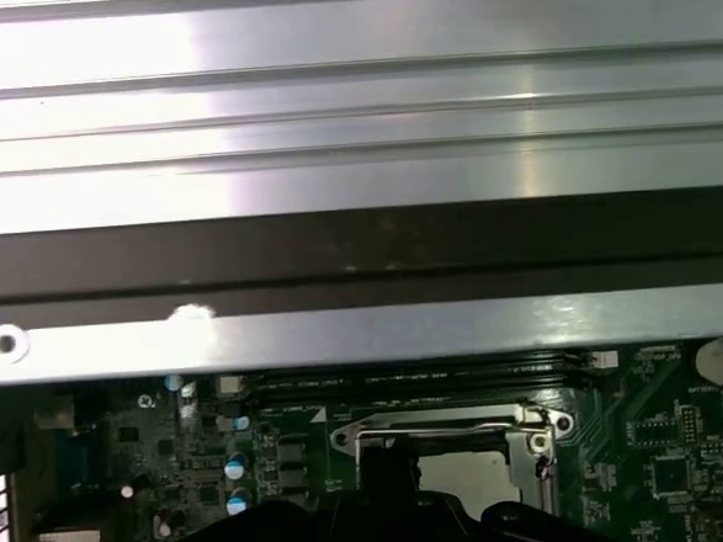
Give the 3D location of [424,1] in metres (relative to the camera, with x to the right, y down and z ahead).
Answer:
(0.030, -0.129, 0.234)

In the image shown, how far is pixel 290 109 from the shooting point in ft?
0.750

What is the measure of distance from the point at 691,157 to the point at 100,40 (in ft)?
0.938

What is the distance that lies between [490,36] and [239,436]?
0.217m

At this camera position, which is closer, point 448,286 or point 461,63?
point 448,286

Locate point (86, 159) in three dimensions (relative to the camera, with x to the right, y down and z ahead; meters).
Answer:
(-0.127, -0.052, 0.223)

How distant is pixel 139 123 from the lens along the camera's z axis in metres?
0.225

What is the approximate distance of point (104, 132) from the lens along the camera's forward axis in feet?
0.736

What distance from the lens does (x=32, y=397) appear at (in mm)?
180

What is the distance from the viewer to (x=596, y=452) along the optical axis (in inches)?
8.28

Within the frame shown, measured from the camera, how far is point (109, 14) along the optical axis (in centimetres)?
22.8

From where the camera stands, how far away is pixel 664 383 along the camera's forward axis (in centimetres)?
21.2

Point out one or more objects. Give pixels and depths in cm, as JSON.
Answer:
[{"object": "dark case wall", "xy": [356, 239], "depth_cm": 5.8}, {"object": "cpu", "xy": [479, 472], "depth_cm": 20.1}]

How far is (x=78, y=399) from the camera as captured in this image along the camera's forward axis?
187 millimetres

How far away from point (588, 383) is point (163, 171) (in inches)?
8.30

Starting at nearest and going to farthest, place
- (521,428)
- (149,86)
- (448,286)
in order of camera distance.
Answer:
(448,286) < (521,428) < (149,86)

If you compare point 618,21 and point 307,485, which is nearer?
point 307,485
